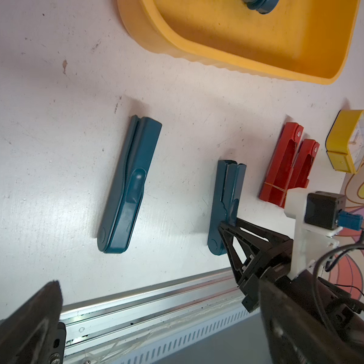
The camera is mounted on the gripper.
Along the approach axis, how far is the teal pruning pliers at pixel (x=227, y=192) ahead of the jaws?
Answer: Approx. 19.4 cm
In the wrist-mounted camera's frame, is an up or a down shift needed to point at the aluminium rail at pixel (x=148, y=299)?
Answer: Down
Forward gap along the tool axis between gripper tips and the aluminium rail at pixel (x=148, y=299)?
Answer: Approx. 12.9 cm
how much left or right till im lined up with the aluminium rail at pixel (x=148, y=299)
Answer: 1.1 cm left
left or right to line up w/ the teal pruning pliers at pixel (x=227, y=192)?
Answer: Right
